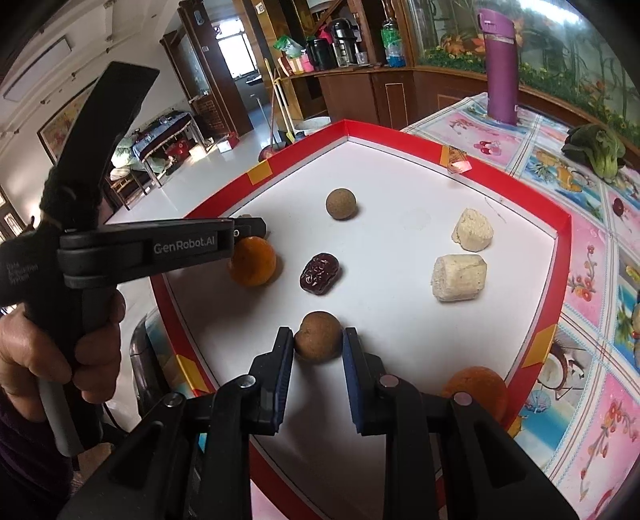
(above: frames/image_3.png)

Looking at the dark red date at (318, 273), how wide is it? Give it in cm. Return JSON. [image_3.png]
{"estimate_cm": 2.6}
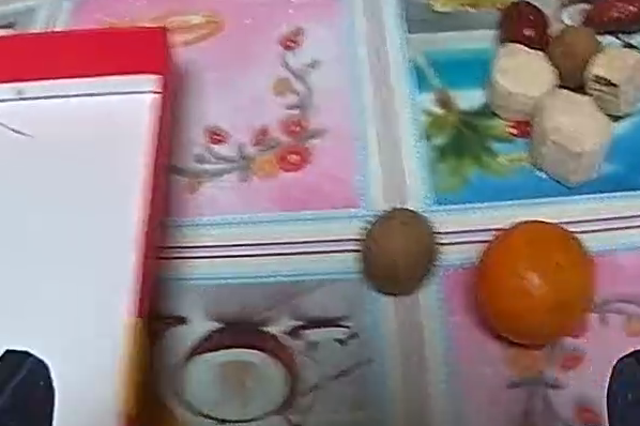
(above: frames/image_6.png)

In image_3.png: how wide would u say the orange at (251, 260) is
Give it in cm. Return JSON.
{"estimate_cm": 3.0}
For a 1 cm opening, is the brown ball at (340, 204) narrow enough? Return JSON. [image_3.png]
{"estimate": false}
